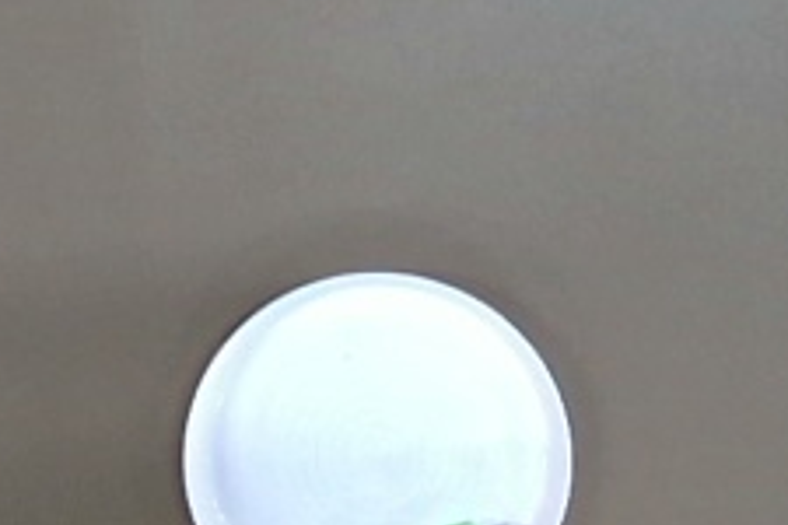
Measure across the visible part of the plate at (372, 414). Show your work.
Real size ≈ 18.4 cm
Opposite edges: (183, 462), (569, 462)
Apparent size = 569 − 183 = 386 px
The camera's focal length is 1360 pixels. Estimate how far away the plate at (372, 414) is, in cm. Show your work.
Distance from the camera = focal length × real size / apparent size = 1360 × 18.4 / 386 = 64.8 cm
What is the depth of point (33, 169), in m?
0.649
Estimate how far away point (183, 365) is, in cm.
65.9
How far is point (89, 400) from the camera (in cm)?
66.3
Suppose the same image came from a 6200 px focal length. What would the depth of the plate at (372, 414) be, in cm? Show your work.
Distance from the camera = focal length × real size / apparent size = 6200 × 18.4 / 386 = 295.5 cm
